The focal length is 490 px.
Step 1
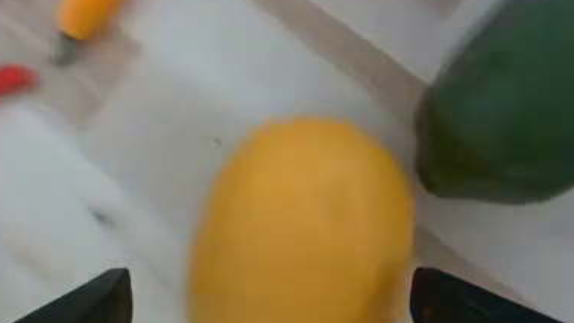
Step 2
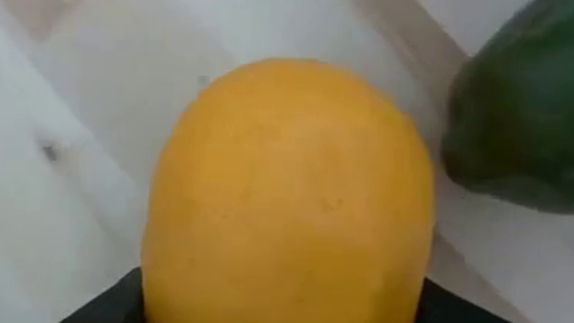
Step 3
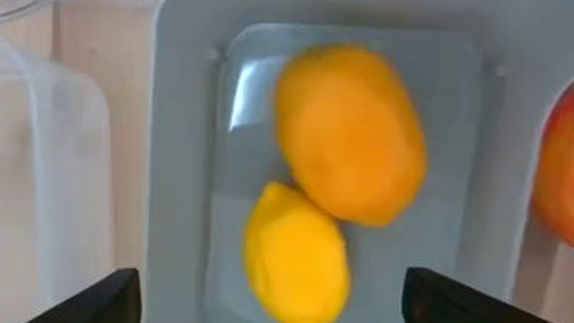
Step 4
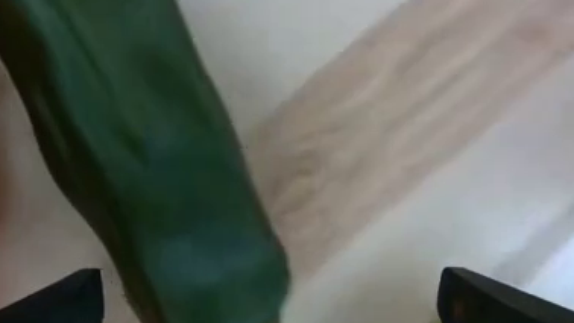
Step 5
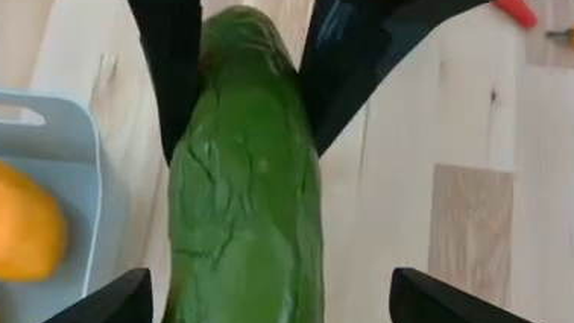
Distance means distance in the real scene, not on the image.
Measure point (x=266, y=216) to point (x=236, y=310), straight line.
2.1 centimetres.
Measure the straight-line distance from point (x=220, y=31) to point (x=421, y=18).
5.5 centimetres.
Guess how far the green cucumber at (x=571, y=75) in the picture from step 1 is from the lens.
11.5 centimetres.
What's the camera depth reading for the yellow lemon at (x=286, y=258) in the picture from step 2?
8.0 centimetres.
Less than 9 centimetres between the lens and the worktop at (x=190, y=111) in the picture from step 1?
No.
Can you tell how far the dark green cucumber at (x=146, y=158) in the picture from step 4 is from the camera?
9.4 centimetres.
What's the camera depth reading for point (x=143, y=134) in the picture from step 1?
16.6 centimetres.
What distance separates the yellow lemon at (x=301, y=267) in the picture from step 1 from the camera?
11.5 centimetres.
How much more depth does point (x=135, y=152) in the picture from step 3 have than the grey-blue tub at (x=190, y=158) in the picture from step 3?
3.6 centimetres.
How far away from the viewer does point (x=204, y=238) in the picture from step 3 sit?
24.6 centimetres.
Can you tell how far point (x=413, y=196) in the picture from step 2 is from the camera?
8.8 centimetres.
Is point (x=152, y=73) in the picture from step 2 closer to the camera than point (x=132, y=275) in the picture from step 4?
No.
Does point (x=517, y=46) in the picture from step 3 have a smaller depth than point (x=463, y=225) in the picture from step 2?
No.
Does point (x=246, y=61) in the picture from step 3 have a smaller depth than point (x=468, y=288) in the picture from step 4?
No.
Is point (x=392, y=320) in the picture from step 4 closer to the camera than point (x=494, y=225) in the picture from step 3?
Yes.
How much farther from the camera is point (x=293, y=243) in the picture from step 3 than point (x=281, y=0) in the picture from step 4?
8.7 centimetres.
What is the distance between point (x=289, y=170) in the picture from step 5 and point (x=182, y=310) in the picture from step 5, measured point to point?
4.0 centimetres.
